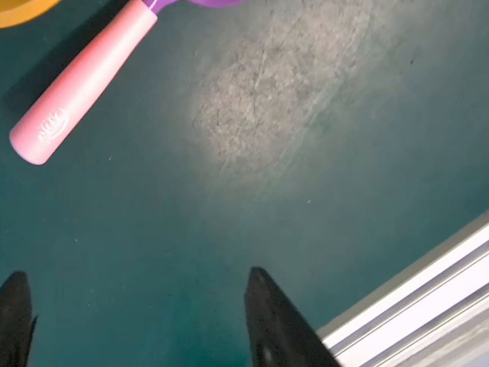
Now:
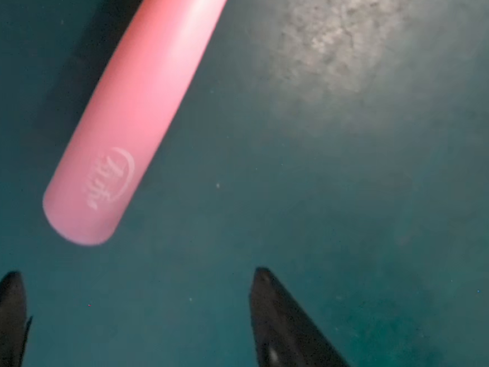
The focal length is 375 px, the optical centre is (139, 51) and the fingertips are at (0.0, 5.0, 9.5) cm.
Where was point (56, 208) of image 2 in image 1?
[17, 138]
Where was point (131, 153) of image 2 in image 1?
[68, 114]
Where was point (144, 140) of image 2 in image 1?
[76, 110]
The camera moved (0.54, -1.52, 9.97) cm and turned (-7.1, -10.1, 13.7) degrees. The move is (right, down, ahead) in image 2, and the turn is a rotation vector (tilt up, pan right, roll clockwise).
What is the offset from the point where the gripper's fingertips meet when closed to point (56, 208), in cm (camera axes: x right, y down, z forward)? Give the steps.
In image 1: (17, 138)
Lens distortion: small
Corrected for the turn = (17, 138) rotated by (7.1, 10.1, -13.7) degrees = (105, 105)
Disparity in y = 105 - 208 = -103 px
Pixels from centre = 105 - 51 = 54 px
Depth = (focal length * move down - pixels from centre * move ahead) / disparity = (375 * (-1.52) - 54 * 9.97) / (-103) = (-570 - 538.38) / (-103) = -1108.38 / (-103) = 10.8 cm
Right of the camera: about -2.4 cm
Down from the camera: about 4.2 cm
Offset = (right, down, depth) - fingertips = (-2.4, 4.2, 10.8) - (0.0, 5.0, 9.5) = (-2.4, -0.8, 1.3) cm
Between the fingers? no
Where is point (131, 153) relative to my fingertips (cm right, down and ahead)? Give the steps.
In image 1: (68, 114)
Lens distortion: small
Corrected for the turn = (68, 114) rotated by (7.1, 10.1, -13.7) degrees = (146, 73)
Disparity in y = 73 - 153 = -80 px
Pixels from centre = 73 - 51 = 22 px
Depth = (focal length * move down - pixels from centre * move ahead) / disparity = (375 * (-1.52) - 22 * 9.97) / (-80) = (-570 - 219.34) / (-80) = -789.34 / (-80) = 9.9 cm
Right of the camera: about -0.2 cm
Down from the camera: about 2.5 cm
Offset = (right, down, depth) - fingertips = (-0.2, 2.5, 9.9) - (0.0, 5.0, 9.5) = (-0.2, -2.5, 0.4) cm
Between the fingers? no
